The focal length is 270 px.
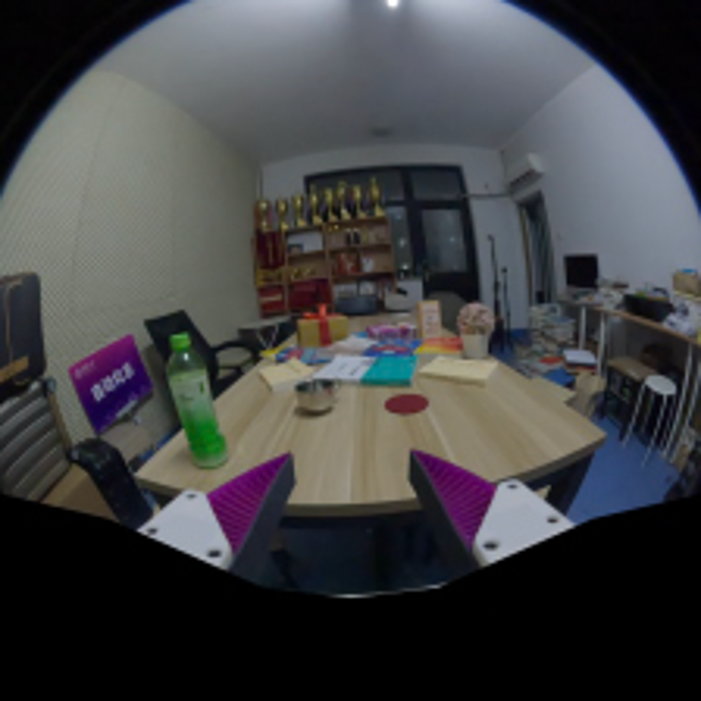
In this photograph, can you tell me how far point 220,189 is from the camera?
2.348 m

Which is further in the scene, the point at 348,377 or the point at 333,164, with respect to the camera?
the point at 333,164

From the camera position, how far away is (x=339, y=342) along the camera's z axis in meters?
1.112

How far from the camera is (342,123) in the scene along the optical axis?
2.467m

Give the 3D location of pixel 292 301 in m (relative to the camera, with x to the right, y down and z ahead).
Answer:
(-0.779, -0.614, 3.483)

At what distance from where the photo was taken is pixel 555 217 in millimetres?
2326

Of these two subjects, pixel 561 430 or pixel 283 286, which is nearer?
pixel 561 430

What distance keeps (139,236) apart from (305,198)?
2539 millimetres

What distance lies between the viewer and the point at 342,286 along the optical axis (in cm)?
355.3

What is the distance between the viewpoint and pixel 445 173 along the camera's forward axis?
326.0 cm

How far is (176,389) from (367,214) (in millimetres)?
3578

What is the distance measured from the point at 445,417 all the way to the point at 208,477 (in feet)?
1.436

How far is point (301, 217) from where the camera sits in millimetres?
3387

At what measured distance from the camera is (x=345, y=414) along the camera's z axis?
54.8 cm

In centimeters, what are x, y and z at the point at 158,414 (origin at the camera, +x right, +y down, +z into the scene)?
(-136.4, 46.1, 151.7)

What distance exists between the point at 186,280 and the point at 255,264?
4.826 feet

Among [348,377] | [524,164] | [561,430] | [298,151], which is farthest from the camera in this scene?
[298,151]

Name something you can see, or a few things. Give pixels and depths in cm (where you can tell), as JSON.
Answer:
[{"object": "long wooden table", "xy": [330, 439], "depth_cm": 46.3}, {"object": "green bottle", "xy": [198, 402], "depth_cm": 36.5}, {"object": "round pink coaster-like disc", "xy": [405, 405], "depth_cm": 55.8}, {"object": "purple sign", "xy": [114, 383]}, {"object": "small grey cup", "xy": [314, 395], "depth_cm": 56.8}]
